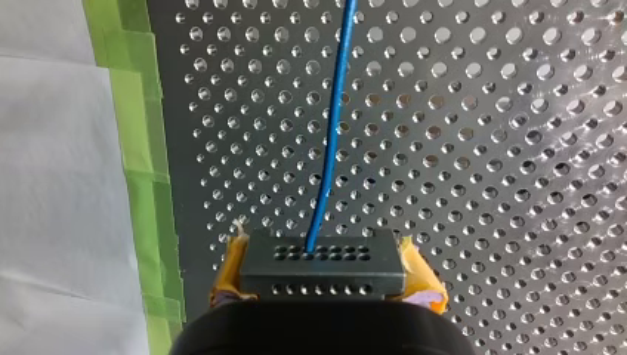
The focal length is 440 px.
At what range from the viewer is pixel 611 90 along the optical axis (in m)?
0.258

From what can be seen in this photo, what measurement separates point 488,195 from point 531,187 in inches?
1.05

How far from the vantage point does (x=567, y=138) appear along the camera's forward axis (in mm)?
278

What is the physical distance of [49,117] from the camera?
36.2 centimetres

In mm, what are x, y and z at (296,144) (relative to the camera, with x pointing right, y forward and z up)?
(-14, 318, 33)

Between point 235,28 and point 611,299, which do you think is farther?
point 611,299

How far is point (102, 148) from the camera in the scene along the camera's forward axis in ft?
1.185

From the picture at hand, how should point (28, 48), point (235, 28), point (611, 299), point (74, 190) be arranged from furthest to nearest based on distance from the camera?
point (74, 190) > point (28, 48) > point (611, 299) > point (235, 28)

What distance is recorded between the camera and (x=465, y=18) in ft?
0.858

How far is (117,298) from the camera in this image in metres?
0.434

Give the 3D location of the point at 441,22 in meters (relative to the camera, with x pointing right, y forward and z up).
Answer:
(0.074, 0.263, 0.098)

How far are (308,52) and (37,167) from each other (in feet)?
0.891

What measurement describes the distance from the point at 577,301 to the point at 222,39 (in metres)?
0.308

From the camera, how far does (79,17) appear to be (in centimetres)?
31.5

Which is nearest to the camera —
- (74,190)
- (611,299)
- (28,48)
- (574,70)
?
(574,70)

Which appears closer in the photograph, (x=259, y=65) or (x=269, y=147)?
(x=259, y=65)

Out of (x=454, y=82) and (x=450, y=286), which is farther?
(x=450, y=286)

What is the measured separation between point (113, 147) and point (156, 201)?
0.054m

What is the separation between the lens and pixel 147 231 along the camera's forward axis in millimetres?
384

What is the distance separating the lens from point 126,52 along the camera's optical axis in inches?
12.52

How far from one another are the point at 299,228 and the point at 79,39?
21.2cm

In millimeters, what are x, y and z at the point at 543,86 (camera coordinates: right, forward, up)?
(135, 265, 61)

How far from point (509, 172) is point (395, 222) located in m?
0.084
